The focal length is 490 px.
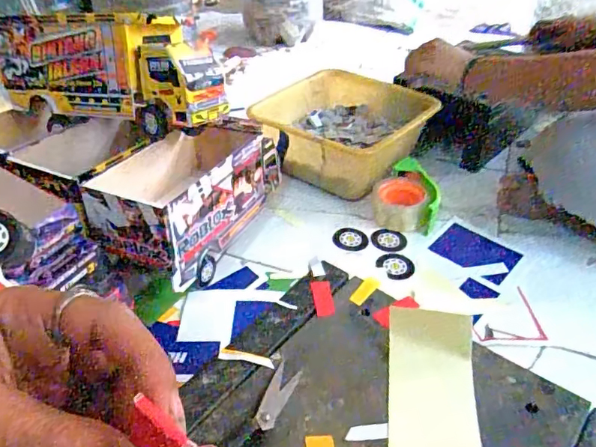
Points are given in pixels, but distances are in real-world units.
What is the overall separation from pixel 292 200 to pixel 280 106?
0.618 feet

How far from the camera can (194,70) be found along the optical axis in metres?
0.639

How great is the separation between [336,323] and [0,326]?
272 mm

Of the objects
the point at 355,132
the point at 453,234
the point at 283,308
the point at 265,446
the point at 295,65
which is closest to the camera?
the point at 265,446

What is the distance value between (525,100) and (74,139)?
0.703m

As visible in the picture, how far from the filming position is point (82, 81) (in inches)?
25.33

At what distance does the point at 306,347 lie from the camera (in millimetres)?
386

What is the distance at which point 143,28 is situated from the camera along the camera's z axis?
1.973ft

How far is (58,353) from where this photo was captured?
0.572 feet

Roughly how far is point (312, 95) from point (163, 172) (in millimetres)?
362

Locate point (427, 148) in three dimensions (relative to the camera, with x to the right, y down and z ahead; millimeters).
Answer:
(236, -136, 913)

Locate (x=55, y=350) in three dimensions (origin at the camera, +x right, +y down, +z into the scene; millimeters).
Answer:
(-88, 46, 175)

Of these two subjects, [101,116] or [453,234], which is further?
[453,234]

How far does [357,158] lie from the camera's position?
0.761 meters

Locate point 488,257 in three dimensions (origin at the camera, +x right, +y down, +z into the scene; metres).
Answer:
(0.280, 0.050, 0.741)

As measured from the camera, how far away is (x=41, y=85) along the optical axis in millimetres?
667

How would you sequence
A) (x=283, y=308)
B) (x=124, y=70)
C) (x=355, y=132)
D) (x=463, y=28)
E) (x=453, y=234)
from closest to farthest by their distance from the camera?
1. (x=283, y=308)
2. (x=124, y=70)
3. (x=453, y=234)
4. (x=355, y=132)
5. (x=463, y=28)

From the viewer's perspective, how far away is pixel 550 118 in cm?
82.1

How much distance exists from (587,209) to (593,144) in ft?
0.305

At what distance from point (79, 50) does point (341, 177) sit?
41.7 cm

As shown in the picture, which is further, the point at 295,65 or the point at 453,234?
the point at 295,65

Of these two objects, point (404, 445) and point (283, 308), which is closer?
point (404, 445)

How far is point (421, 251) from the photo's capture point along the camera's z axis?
0.749 metres
